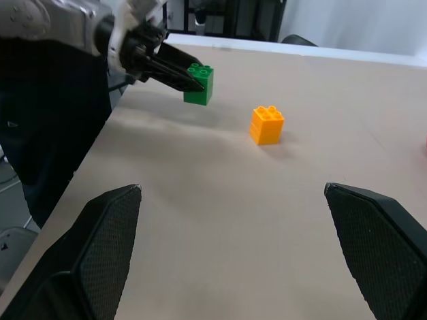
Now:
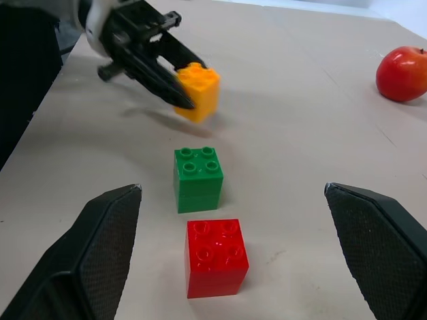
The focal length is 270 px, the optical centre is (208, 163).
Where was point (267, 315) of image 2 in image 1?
out of view
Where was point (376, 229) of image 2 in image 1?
on the gripper
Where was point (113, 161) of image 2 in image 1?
[171, 224]
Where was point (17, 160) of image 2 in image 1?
hidden
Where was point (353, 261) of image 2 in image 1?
on the gripper
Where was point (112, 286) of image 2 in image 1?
on the gripper
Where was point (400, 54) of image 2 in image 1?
out of view
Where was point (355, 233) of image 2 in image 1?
on the gripper
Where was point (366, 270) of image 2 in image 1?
on the gripper
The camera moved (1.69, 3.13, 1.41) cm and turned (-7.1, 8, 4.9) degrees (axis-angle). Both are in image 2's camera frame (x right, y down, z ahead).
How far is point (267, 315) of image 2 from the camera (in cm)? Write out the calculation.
Same point in image 1: out of view, so can't triangulate
Depth by eye ≈ 15.8 cm
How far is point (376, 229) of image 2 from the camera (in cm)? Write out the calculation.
Same point in image 1: it moves with the camera, so can't triangulate
Depth by eye ≈ 7.2 cm
